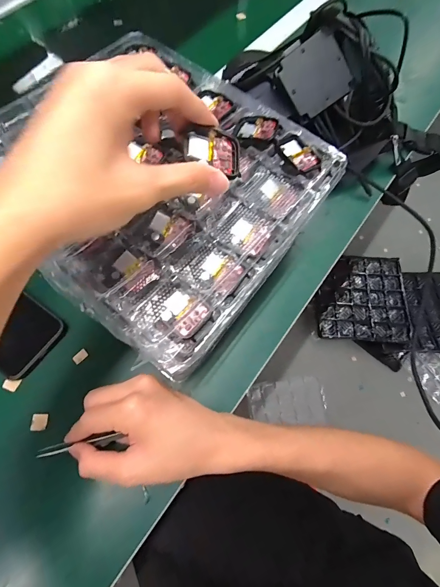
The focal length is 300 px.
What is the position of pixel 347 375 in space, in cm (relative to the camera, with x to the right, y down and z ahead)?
(43.6, 27.9, 103.8)

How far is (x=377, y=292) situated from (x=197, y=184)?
1068 millimetres

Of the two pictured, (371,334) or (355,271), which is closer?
(371,334)

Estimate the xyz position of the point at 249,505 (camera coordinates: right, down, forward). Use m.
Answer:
(0.036, 0.262, 0.375)

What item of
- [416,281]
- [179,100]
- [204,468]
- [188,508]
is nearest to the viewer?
[179,100]

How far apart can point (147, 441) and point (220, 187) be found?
20.7 cm

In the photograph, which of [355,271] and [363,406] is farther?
[355,271]

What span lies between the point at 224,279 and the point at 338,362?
92.0cm

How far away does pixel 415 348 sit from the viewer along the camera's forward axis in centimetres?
100.6

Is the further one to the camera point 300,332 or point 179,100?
point 300,332

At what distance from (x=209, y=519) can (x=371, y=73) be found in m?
0.597

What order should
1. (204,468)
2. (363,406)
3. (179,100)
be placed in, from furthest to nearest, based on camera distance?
(363,406) > (204,468) > (179,100)

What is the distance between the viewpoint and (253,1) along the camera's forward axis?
1.106 meters

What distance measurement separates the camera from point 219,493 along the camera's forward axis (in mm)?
376

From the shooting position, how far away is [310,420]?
38.44 inches

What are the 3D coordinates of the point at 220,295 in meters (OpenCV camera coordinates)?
(0.000, 0.002, 0.261)

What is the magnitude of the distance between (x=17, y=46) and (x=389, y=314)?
49.57 inches

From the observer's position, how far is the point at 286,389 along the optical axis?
1009 millimetres

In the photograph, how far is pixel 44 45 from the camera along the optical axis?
69.1 cm

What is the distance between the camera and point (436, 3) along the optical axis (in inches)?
31.36

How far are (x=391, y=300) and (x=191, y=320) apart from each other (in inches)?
40.98

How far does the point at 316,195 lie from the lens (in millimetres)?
300

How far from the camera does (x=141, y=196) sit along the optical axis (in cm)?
18.3
